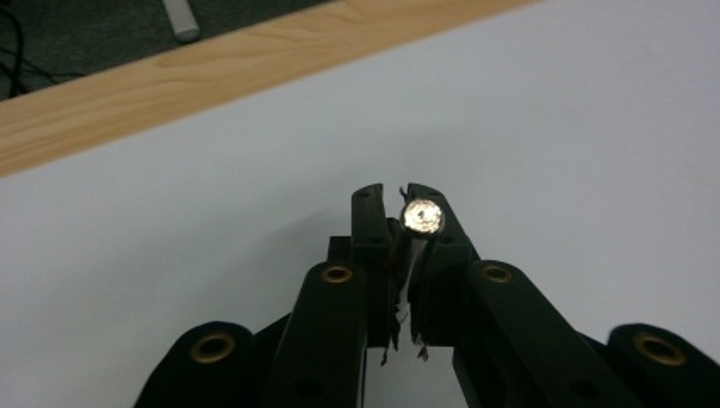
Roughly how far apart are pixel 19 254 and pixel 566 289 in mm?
205

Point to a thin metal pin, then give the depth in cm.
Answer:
(423, 215), 7.7 cm

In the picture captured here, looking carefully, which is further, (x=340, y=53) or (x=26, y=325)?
(x=340, y=53)

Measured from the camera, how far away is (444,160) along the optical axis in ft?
0.535

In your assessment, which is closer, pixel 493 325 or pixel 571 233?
pixel 493 325

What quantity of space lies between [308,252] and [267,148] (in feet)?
0.173

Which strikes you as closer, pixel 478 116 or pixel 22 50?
pixel 478 116

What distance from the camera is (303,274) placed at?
137mm

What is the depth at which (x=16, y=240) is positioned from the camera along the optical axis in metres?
0.139

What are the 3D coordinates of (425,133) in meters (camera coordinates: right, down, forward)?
(0.030, -0.033, 0.170)

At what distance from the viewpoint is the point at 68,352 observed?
0.122 m

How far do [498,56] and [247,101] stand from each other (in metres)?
0.133

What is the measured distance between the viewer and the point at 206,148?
0.162 m

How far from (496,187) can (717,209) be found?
94 mm

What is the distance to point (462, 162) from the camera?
163 millimetres

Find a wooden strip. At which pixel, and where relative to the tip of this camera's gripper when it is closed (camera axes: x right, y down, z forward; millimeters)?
(172,87), offset (-113, -66, 89)

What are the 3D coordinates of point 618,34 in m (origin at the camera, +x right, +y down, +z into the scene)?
(0.147, -0.096, 0.208)

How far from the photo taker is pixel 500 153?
166mm

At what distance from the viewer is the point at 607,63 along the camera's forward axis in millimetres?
196
